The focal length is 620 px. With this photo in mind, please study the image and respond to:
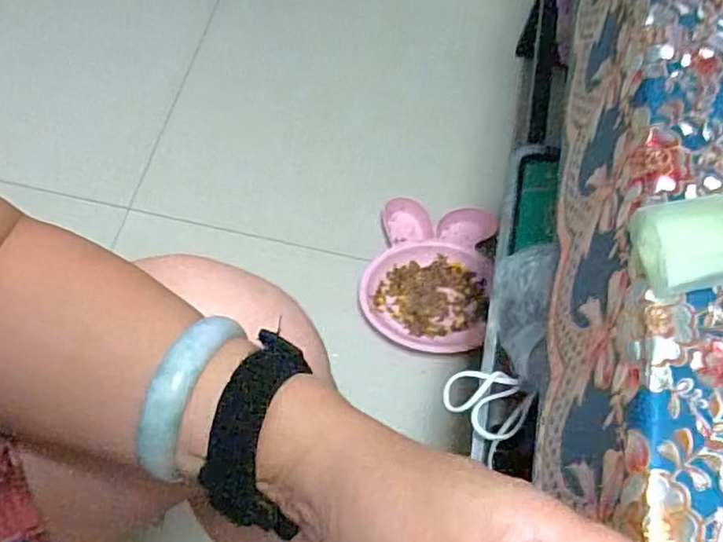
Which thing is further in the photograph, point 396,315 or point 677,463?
point 396,315

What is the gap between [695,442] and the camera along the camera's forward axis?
12.45 inches

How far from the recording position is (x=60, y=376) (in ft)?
0.846

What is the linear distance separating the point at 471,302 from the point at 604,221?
0.516 metres

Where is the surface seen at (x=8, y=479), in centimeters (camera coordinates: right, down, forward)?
(-17.8, 10.5, 31.4)

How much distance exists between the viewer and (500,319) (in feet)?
2.132

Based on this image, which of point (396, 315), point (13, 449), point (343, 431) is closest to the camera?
point (343, 431)

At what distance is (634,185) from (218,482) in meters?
0.308

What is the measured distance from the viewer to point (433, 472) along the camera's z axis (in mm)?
207

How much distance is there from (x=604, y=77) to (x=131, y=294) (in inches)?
16.46

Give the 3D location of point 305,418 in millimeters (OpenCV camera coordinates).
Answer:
(-20, 53, 224)

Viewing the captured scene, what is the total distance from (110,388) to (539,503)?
0.168 meters

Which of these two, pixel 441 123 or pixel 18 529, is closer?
pixel 18 529

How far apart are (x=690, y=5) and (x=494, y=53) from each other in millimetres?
1084

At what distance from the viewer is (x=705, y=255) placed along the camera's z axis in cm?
34.0

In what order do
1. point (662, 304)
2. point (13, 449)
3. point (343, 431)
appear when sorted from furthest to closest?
point (662, 304)
point (13, 449)
point (343, 431)

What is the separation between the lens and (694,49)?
17.04 inches

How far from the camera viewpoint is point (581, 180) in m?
0.507

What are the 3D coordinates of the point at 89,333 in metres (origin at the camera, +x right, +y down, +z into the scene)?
(-0.112, 0.026, 0.256)

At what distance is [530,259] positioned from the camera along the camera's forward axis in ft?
2.061

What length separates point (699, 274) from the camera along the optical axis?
0.341 meters

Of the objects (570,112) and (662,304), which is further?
(570,112)

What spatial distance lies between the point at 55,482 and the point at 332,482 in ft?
0.618
